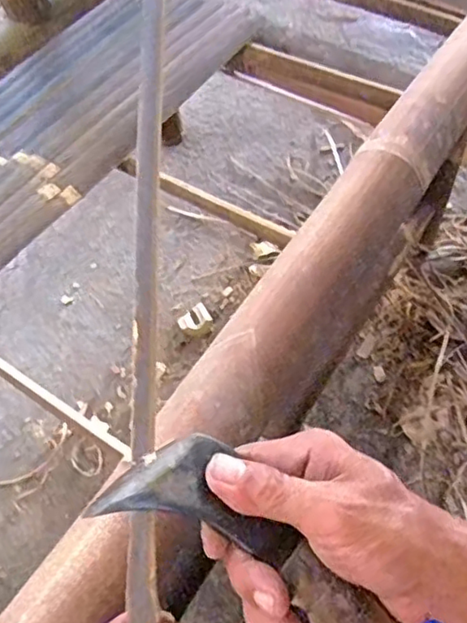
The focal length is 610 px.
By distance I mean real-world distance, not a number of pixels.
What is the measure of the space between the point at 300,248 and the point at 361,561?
0.32 meters

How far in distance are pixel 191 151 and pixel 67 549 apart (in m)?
0.83

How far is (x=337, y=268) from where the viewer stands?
0.55 m

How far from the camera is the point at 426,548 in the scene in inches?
11.19

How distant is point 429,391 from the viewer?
82.8 cm

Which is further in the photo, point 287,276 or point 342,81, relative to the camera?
point 342,81

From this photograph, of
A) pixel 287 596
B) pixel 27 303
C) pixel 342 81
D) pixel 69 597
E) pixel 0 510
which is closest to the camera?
pixel 287 596

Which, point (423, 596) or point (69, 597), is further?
point (69, 597)

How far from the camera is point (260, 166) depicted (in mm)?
1097

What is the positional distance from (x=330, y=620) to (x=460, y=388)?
0.59m

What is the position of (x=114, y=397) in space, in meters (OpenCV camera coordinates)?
(-0.170, 0.123, 0.894)

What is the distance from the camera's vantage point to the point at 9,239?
0.60 m

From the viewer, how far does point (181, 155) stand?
1.12m

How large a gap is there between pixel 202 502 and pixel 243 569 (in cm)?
3.6

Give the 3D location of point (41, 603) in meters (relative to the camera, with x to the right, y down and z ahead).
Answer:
(-0.126, 0.191, 0.417)

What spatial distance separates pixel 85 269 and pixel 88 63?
1.204ft

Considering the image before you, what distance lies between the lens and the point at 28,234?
1.991 ft

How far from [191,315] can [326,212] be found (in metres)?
0.41

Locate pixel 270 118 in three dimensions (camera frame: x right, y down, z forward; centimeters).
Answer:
(7.1, -36.8, 115.1)

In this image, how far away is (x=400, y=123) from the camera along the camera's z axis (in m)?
0.61

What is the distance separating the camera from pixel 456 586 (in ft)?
0.96

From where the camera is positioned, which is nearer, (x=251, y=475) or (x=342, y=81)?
(x=251, y=475)

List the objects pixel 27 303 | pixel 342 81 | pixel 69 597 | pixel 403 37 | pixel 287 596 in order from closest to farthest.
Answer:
pixel 287 596, pixel 69 597, pixel 342 81, pixel 27 303, pixel 403 37
